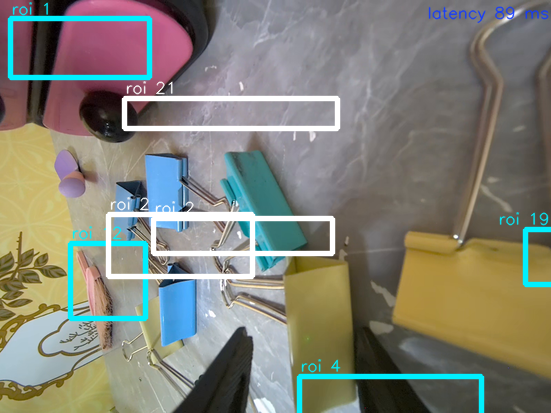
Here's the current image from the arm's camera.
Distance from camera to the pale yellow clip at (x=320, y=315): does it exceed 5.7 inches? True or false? False.
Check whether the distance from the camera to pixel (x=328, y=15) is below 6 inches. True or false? True.
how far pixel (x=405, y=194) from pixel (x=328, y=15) 2.8 inches.
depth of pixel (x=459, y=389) 2.8 inches.
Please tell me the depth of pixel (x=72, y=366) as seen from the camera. 21.5 inches.
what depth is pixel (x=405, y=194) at 3.0 inches.
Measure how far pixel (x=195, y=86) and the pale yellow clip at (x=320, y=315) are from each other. 5.8 inches.
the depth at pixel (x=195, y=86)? 6.2 inches.
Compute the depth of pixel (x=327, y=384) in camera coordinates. 3.4 inches.
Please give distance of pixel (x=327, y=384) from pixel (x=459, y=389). 1.8 inches.
